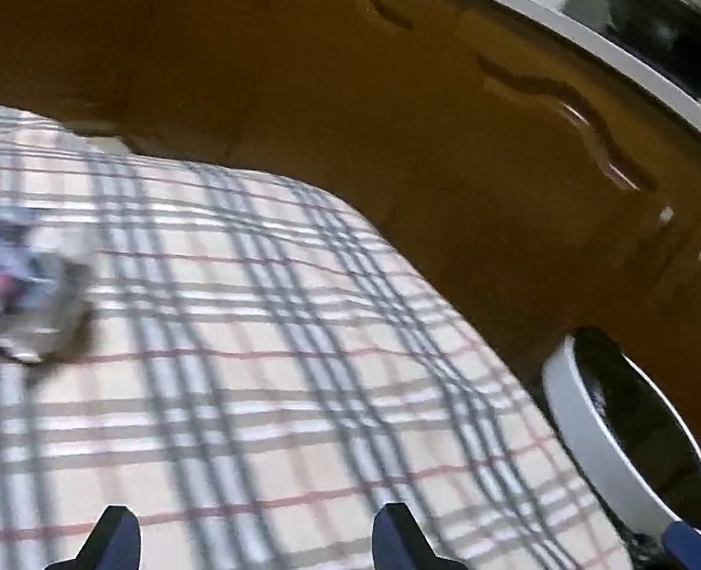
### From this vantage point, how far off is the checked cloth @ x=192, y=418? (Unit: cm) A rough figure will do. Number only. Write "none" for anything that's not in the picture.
20

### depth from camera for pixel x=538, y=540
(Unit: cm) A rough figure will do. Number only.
23

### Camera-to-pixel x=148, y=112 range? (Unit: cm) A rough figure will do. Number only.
133

